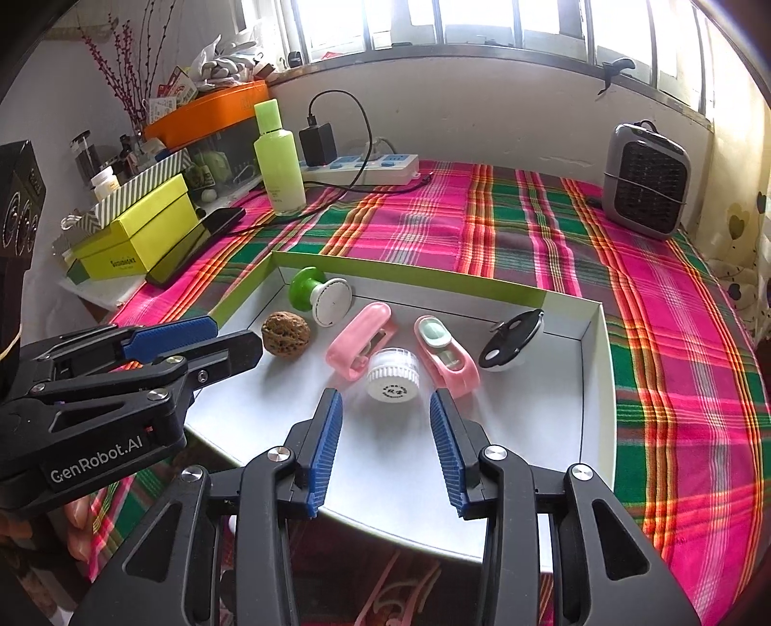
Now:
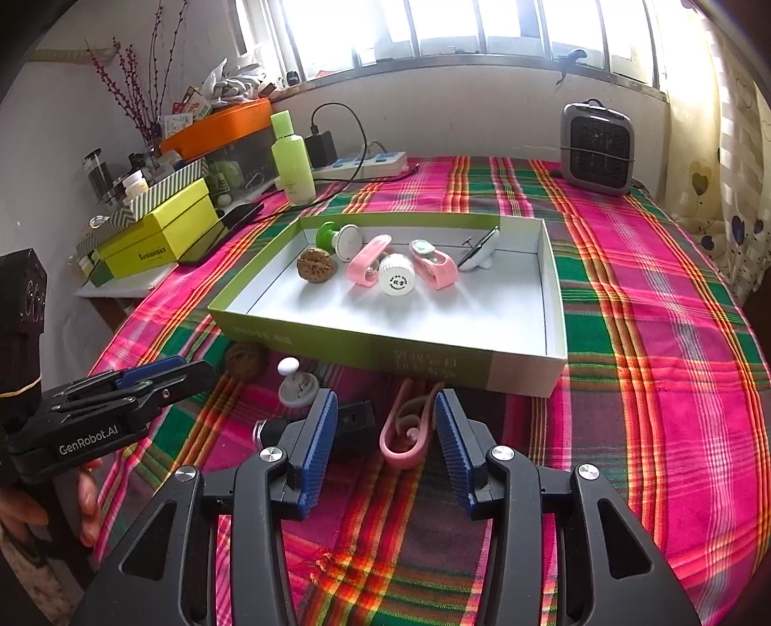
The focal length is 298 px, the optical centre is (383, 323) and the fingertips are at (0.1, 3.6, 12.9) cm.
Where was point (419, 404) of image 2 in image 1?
[405, 588]
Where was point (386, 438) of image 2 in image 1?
[361, 622]
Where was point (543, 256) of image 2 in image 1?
[592, 358]
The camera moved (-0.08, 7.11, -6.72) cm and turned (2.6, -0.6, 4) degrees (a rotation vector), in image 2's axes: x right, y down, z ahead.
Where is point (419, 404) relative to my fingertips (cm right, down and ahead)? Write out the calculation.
In image 1: (405, 588)
Lens distortion: too large to triangulate
Estimated depth ≈ 14.8 cm
Right of the camera = (x - centre x) * depth / focal length = (419 - 383) * 14.8 / 298 = 1.8 cm
Down from the camera = (y - centre y) * depth / focal length = (404 - 323) * 14.8 / 298 = 4.0 cm
From the fingertips = (right, down, depth) - fingertips = (1.8, 4.0, 14.8) - (0.1, 3.6, 12.9) = (1.7, 0.4, 1.9) cm
Would closing now pinch that exact spot? no
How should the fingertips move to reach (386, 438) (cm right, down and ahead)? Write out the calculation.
In image 1: (361, 622)
Lens distortion: too large to triangulate
Estimated depth ≈ 13.4 cm
Right of the camera ≈ 0.2 cm
Down from the camera ≈ 5.5 cm
From the fingertips = (right, down, depth) - fingertips = (0.2, 5.5, 13.4) - (0.1, 3.6, 12.9) = (0.1, 1.9, 0.5) cm
Would closing now pinch that exact spot? no
